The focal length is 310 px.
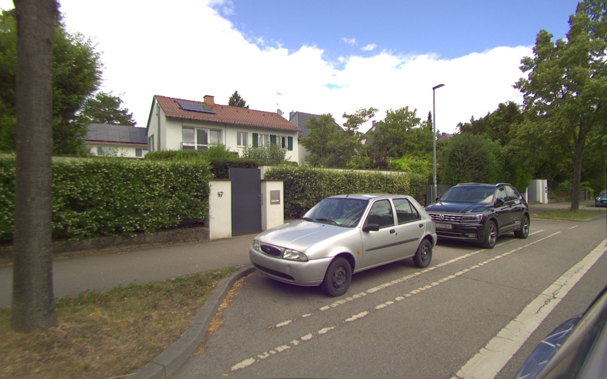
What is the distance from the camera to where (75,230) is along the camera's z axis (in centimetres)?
589

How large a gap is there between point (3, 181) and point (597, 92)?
22323 mm

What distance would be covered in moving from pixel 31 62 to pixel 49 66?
110 mm

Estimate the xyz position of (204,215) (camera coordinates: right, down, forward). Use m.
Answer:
(-2.29, 0.68, 7.54)

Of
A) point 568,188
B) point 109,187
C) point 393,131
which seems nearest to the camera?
point 109,187

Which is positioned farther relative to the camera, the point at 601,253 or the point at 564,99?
the point at 564,99

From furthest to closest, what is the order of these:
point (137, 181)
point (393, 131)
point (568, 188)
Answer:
1. point (393, 131)
2. point (568, 188)
3. point (137, 181)

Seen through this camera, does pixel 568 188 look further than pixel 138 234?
Yes

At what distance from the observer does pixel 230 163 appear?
1030 centimetres

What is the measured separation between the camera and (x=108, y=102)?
9.78 m

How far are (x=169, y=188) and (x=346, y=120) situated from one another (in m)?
9.70

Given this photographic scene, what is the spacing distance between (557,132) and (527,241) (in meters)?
11.9

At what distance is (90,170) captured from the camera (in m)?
6.01

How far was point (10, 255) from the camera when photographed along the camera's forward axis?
17.4 ft

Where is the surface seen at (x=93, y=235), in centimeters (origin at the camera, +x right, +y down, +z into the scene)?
(-407, 94, 621)

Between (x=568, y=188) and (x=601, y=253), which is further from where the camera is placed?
(x=568, y=188)

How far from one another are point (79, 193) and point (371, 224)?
5.34 m

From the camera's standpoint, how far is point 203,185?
7498mm

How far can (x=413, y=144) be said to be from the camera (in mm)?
39642

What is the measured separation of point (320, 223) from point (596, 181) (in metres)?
53.0

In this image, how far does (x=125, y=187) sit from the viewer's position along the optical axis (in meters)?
6.45

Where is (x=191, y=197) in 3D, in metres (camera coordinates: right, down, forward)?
(-2.74, 0.29, 7.94)

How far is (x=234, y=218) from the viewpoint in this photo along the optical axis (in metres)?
8.28
